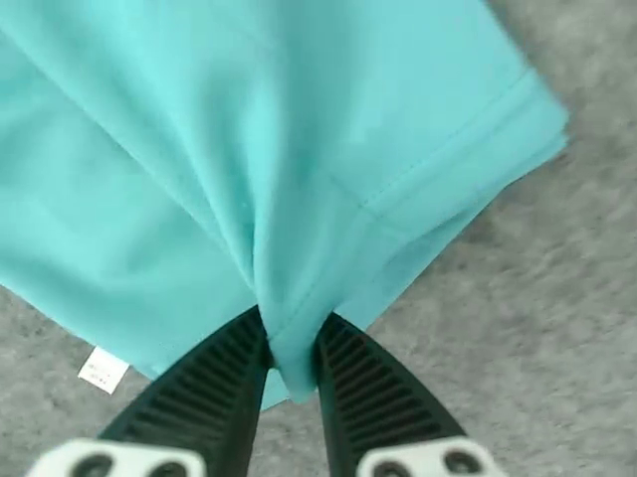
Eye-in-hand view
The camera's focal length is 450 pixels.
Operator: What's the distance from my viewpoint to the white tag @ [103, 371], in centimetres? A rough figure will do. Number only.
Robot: 19
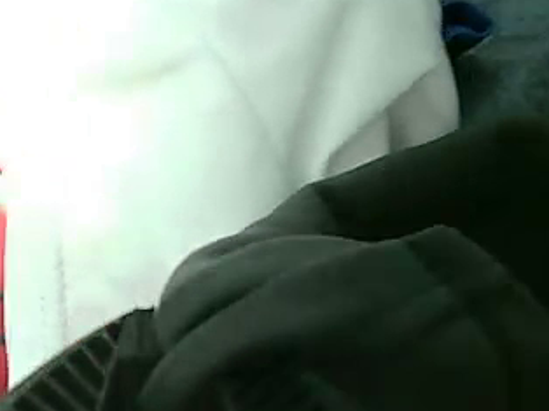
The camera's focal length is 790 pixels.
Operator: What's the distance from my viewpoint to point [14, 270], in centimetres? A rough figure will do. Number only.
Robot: 22
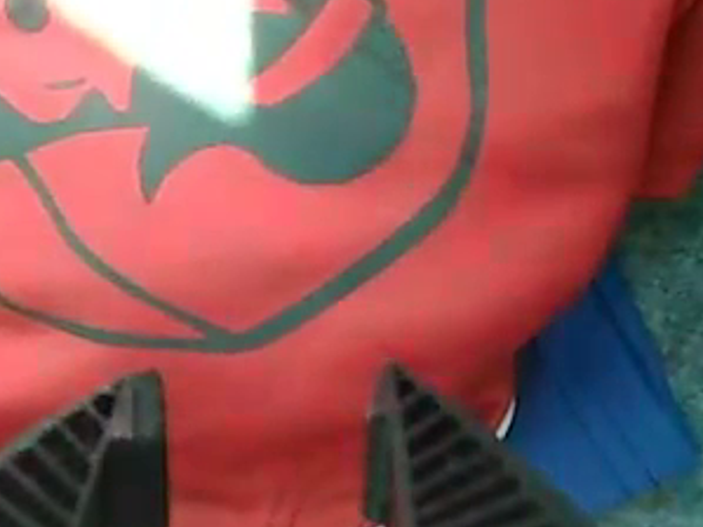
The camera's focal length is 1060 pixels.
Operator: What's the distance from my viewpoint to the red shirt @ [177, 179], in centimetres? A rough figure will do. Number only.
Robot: 20
